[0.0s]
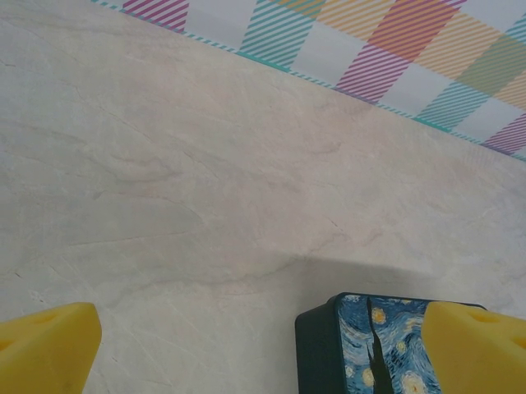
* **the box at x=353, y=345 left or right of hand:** right
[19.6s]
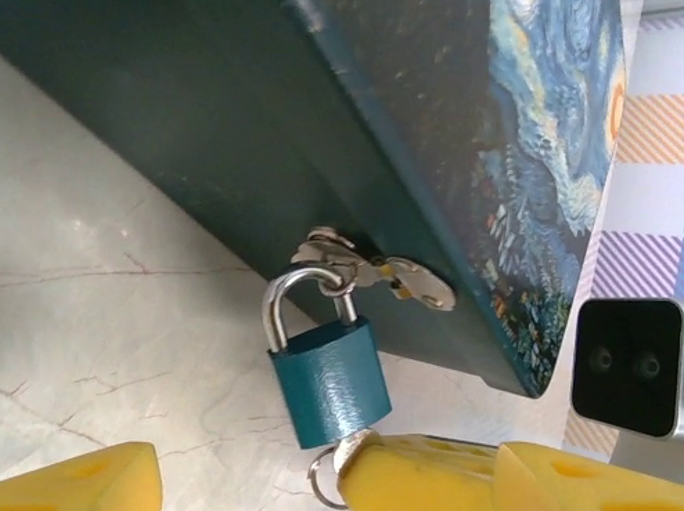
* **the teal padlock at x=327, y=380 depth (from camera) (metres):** 0.12
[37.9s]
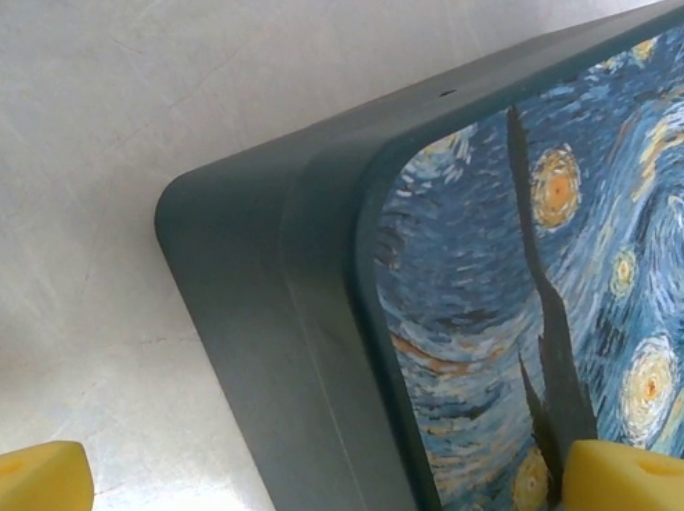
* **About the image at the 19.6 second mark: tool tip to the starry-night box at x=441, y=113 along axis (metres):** 0.02
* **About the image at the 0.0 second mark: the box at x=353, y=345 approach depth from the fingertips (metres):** 0.10
